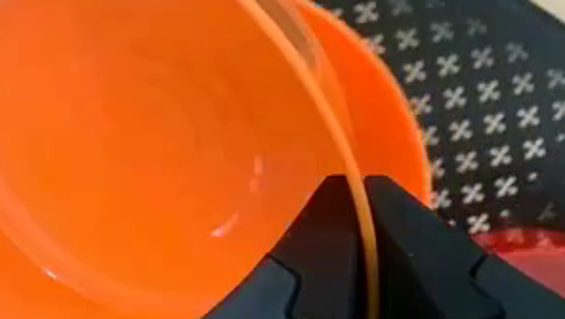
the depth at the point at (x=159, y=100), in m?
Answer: The camera is 0.134 m from the point at (x=159, y=100).
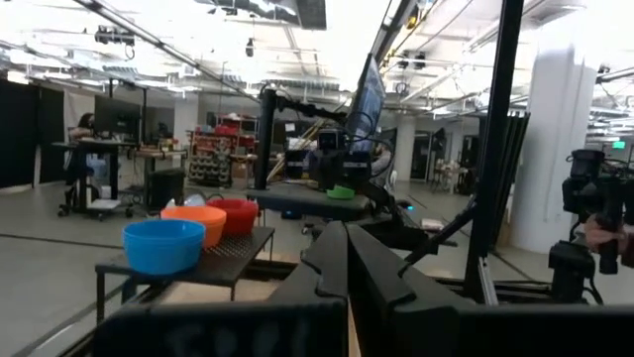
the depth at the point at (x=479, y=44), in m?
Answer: The camera is 4.220 m from the point at (x=479, y=44).
